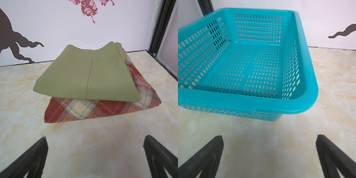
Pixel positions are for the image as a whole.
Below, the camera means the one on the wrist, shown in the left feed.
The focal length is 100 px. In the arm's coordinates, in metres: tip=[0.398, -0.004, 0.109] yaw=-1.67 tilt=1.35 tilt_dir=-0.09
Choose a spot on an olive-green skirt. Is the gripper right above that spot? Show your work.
Olive-green skirt: at (80, 77)
Going straight down, the gripper lands at: (101, 173)
Gap right in the picture: about -0.041 m
Gap up in the picture: about 0.150 m
Picture right, in the arm's axes = (cos(yaw), sin(yaw)) = (cos(-1.67), sin(-1.67)) = (-0.099, -0.995)
Picture up, in the arm's axes = (-sin(yaw), cos(yaw)) = (0.995, -0.099)
Move = gap right * picture right + gap up * picture up = -0.041 * (-0.099, -0.995) + 0.150 * (0.995, -0.099) = (0.153, 0.026) m
Target = tip + move = (0.398, -0.004) + (0.153, 0.026) = (0.551, 0.022) m
Length of the move = sqrt(0.153^2 + 0.026^2) = 0.155 m
Lined up (within 0.02 m)? 0.155 >= 0.02, so no
